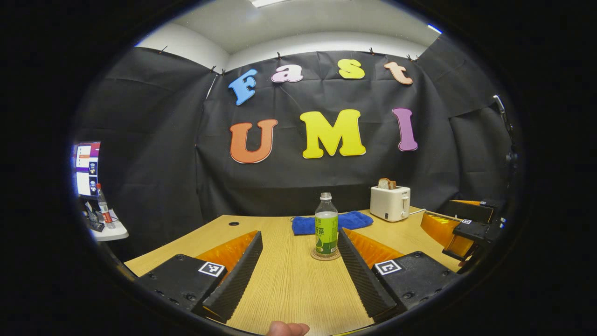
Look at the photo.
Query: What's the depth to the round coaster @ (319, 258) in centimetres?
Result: 31.5 cm.
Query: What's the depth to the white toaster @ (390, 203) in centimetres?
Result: 49.4 cm.
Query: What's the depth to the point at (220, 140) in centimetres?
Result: 80.3 cm.
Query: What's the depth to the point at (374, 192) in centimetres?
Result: 62.7 cm.
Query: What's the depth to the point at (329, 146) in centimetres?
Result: 73.2 cm.
